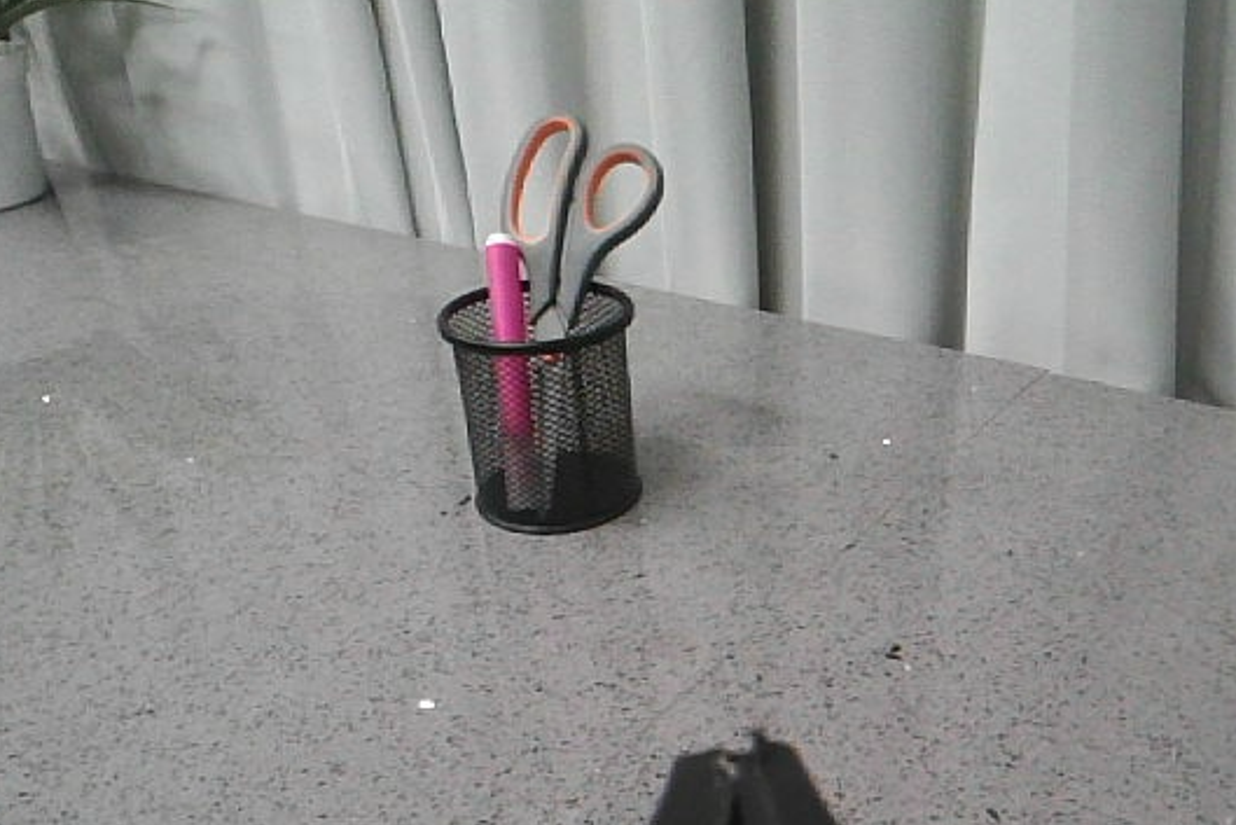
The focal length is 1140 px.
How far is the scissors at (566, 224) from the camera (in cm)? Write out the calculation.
Actual size ≈ 6.0 cm
Edges: (507, 182), (606, 253)
Size in the image = √((606 − 507)² + (253 − 182)²) = 122 px
Depth = focal length × actual size / size in the image = 1140 × 6.0 / 122 = 56.1 cm
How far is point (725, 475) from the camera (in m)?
0.587
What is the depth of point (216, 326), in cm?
79.3
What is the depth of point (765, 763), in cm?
10.9
